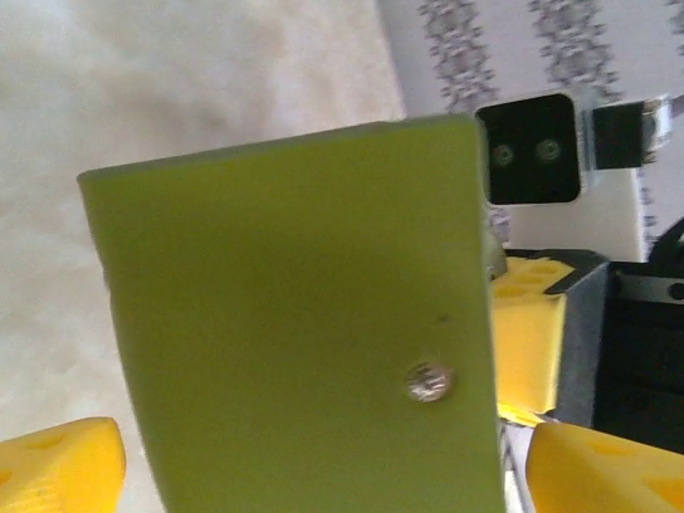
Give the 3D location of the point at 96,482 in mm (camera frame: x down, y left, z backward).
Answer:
(39, 42, -82)

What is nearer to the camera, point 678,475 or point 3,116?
point 678,475

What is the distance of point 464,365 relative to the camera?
0.249ft

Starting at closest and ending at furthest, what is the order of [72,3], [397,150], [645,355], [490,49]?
1. [397,150]
2. [645,355]
3. [72,3]
4. [490,49]

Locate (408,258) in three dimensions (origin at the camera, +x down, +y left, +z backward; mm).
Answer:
(0, -10, -74)

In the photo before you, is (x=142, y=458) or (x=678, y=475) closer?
(x=678, y=475)

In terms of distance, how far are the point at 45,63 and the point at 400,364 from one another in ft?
0.707

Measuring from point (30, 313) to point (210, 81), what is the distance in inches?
7.36

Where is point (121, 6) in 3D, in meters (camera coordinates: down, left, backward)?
(-0.131, 0.116, -0.255)

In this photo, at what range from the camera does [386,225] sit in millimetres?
73

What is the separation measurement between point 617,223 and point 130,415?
21.1 cm

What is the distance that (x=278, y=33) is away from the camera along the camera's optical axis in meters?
0.400

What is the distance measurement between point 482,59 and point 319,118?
0.350 metres

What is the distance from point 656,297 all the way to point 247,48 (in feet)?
0.979

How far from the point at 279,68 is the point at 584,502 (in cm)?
37.3

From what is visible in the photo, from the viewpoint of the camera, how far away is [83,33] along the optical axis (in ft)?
0.755

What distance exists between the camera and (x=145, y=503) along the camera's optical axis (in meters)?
0.200

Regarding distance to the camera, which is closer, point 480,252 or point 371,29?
point 480,252

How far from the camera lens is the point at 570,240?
0.659ft

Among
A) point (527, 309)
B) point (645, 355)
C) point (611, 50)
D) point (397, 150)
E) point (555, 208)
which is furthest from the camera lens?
point (611, 50)

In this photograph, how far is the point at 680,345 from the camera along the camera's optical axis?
0.168 m

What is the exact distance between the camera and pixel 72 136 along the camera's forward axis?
0.211m

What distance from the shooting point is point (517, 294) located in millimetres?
145
